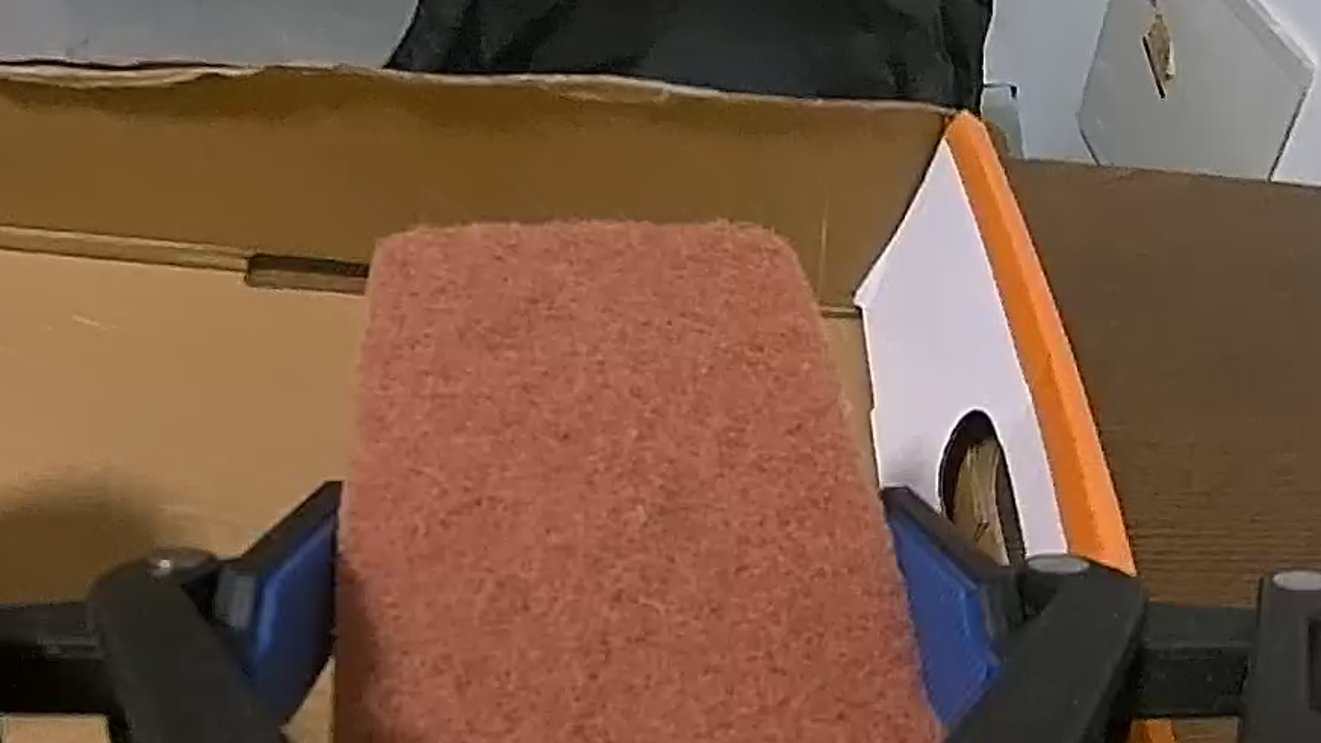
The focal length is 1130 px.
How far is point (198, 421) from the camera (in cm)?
27.1
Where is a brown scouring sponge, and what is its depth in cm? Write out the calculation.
Pixel: (621, 580)
Endpoints: (340, 527), (878, 505)
Size in pixels = √((878 - 340)² + (527 - 505)²) = 538 px
Physical size ≈ 6.2 cm
Depth = focal length · physical size / size in pixels = 1130 · 6.2 / 538 = 13.0 cm
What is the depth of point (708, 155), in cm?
28.1
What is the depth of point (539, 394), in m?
0.140
